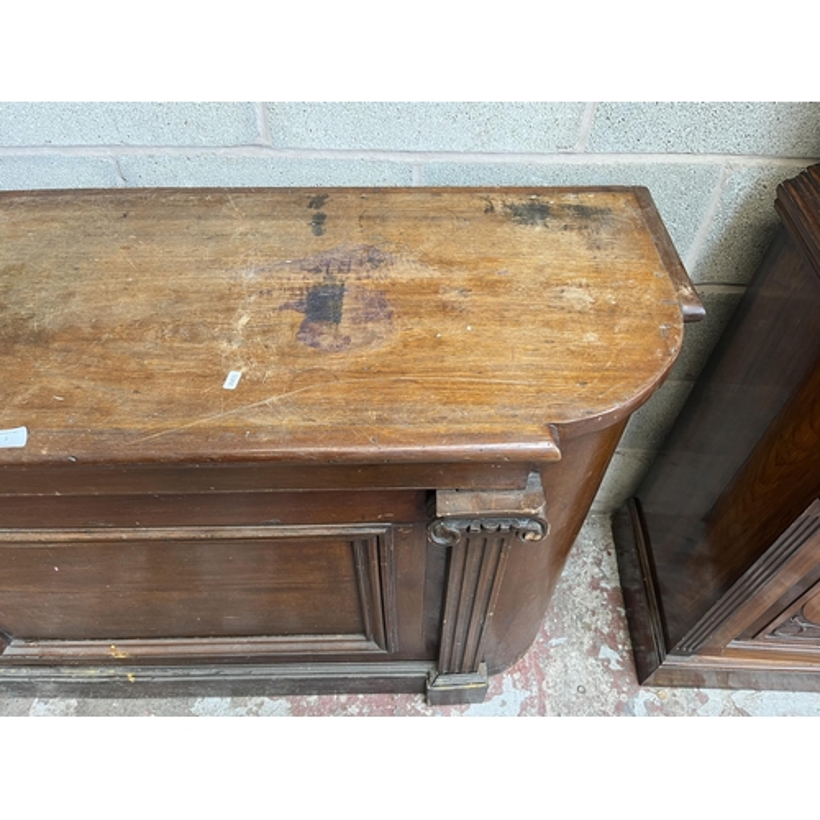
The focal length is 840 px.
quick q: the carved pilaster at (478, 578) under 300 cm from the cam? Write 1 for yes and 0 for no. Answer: 1
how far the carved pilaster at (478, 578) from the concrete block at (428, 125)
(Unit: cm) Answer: 64.8
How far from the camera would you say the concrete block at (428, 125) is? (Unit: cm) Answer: 120.4
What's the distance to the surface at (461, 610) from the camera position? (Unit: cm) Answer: 126.1
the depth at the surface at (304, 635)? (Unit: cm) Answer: 135.5
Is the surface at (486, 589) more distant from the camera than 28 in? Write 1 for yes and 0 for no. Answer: 1
